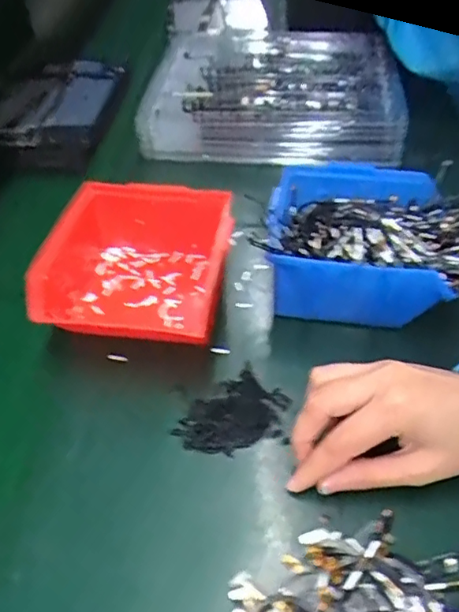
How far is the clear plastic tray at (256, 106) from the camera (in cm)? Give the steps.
Opposite edges: (139, 105), (408, 111)
Physical size ≈ 32.3 cm
Size in the image = √((408 - 139)² + (111 - 105)²) = 269 px
Focal length ≈ 550 px
Depth = focal length · physical size / size in the image = 550 · 32.3 / 269 = 66.0 cm
